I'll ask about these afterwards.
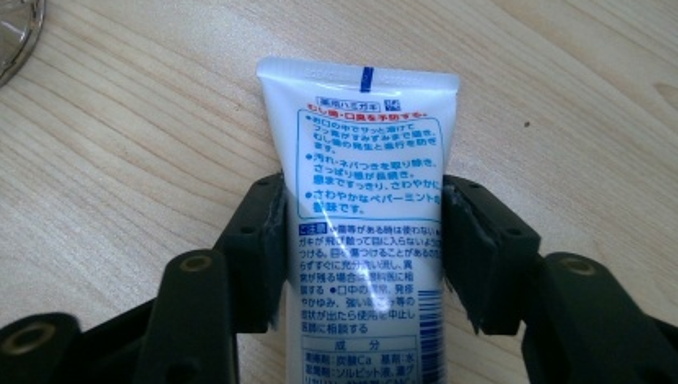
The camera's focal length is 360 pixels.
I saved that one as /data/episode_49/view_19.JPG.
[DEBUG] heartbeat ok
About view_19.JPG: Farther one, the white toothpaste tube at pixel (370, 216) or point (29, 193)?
Point (29, 193).
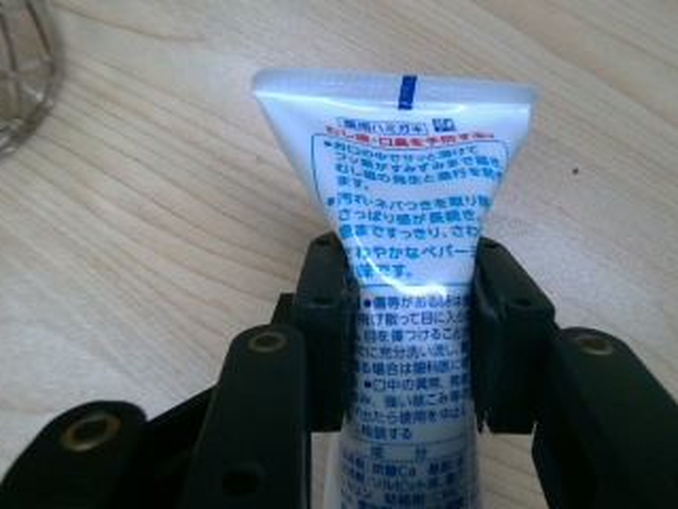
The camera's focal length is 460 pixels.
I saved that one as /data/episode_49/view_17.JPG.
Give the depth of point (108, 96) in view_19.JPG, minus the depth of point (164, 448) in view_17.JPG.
4.2 centimetres.
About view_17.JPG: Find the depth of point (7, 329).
13.2 centimetres.
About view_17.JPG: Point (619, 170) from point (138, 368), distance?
15.3 centimetres.
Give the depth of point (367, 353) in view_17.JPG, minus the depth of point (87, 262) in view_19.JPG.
-2.0 centimetres.
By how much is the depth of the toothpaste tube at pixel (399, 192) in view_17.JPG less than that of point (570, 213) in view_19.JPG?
3.5 centimetres.
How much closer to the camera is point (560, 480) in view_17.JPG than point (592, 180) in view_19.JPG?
5.6 centimetres.
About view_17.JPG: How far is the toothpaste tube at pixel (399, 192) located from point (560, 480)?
5.3 centimetres.
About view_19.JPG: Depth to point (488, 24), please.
12.3 centimetres.
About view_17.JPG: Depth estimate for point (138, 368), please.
13.0 centimetres.
